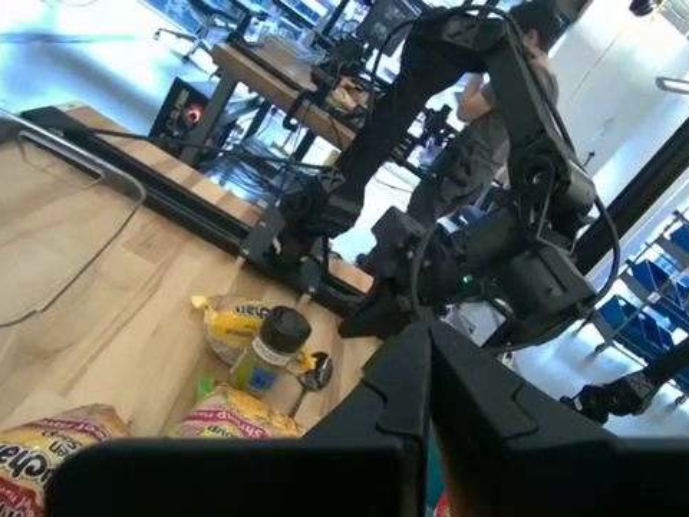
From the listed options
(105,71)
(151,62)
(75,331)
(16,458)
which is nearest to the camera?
(16,458)

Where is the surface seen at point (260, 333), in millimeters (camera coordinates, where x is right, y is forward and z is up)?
(-76, 439, -70)

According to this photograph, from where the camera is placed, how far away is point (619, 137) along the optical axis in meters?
3.987

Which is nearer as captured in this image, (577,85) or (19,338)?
(19,338)

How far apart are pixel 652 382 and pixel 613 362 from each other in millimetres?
3993

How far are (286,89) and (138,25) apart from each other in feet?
10.412

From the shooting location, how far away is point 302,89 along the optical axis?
186.2 cm

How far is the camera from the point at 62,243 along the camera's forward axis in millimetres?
522

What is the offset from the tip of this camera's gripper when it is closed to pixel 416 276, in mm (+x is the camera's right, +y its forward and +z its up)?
(46, 312, 4)

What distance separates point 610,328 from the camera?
4169mm

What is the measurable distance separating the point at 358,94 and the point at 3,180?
5.425 ft

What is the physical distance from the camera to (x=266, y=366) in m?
0.443

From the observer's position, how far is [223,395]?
419 mm

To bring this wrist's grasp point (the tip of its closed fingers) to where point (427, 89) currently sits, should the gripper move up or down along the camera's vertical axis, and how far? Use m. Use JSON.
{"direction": "up", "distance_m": 0.226}

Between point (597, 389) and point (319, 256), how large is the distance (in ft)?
1.782

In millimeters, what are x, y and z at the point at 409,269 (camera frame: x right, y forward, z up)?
(61, 424, -10)

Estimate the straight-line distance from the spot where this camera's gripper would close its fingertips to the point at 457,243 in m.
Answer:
0.335

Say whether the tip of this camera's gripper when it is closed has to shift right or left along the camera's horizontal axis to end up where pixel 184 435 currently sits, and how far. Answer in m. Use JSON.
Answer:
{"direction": "left", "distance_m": 0.141}

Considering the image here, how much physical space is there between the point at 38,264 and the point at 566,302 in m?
0.495

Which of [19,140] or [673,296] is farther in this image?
[673,296]

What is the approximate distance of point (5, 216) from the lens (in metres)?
0.510

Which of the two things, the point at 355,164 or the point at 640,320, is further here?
the point at 640,320

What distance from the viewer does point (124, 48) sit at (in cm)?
376.2

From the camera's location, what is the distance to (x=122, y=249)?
1.867 ft

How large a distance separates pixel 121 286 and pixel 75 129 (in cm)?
30.7

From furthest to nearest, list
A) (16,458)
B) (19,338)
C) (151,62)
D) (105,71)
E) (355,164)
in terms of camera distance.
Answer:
(151,62), (105,71), (355,164), (19,338), (16,458)

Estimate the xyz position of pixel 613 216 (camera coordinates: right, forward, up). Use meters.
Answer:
(0.379, 0.619, 0.060)
